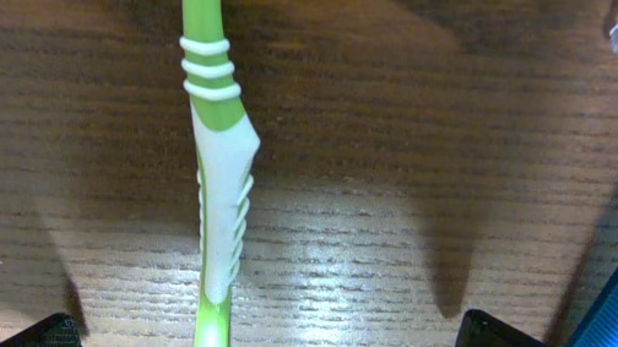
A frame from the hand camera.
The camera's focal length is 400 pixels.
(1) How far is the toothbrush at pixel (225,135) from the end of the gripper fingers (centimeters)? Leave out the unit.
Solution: 5
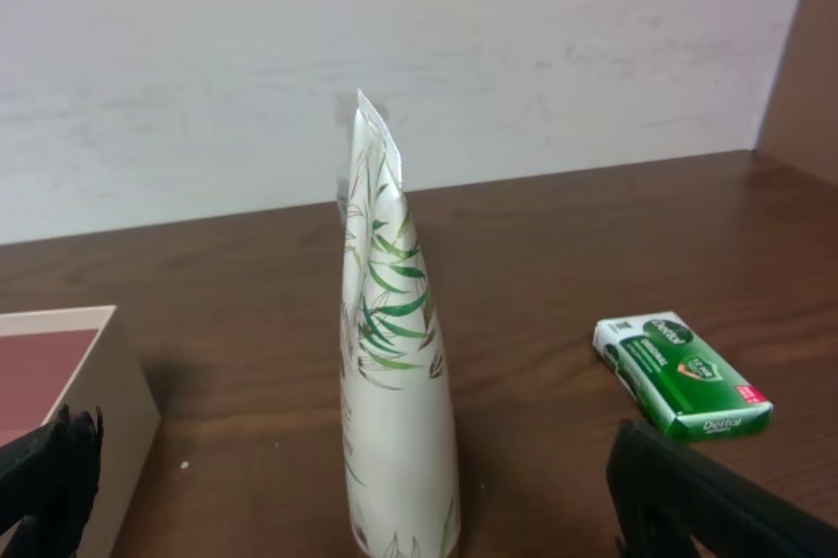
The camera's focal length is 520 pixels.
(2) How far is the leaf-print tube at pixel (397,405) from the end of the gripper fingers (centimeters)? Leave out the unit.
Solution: 8
